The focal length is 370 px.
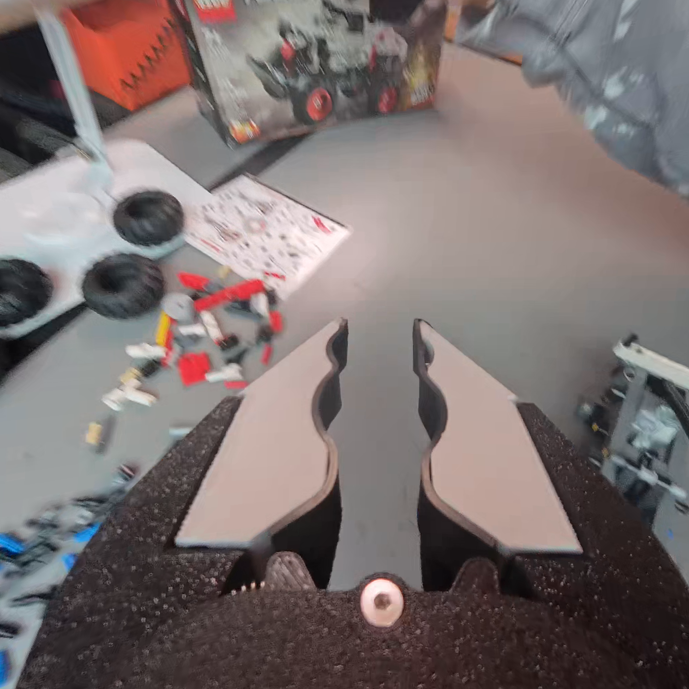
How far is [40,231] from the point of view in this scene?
0.349 m

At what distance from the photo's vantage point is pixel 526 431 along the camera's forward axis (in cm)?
8.1

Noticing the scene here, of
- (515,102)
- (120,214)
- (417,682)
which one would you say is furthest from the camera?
(515,102)

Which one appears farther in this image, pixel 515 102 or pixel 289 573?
pixel 515 102

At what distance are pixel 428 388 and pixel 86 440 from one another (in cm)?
25.5

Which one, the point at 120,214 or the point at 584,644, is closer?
the point at 584,644

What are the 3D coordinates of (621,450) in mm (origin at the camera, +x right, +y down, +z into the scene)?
(161, 62, 196)

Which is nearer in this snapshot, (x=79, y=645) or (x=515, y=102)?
(x=79, y=645)

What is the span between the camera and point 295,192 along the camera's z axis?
1.291ft

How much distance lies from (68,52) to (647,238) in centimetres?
52.0

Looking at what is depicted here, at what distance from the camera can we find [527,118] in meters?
0.469

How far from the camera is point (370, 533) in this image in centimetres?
22.2

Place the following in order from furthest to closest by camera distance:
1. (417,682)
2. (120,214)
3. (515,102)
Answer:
(515,102) → (120,214) → (417,682)

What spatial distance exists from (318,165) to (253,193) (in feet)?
0.261

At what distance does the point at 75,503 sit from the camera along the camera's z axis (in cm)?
23.4

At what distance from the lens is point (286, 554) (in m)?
0.060

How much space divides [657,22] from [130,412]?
15.72 inches

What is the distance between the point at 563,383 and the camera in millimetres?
270

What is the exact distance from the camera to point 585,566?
5.4 cm

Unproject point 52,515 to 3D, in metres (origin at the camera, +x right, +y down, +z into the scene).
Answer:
(-0.170, 0.102, 0.234)

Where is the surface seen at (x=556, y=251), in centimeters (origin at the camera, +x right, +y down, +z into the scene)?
(20.8, -8.9, 34.6)

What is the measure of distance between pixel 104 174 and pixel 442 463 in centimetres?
44.7

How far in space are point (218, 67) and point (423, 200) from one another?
224 mm
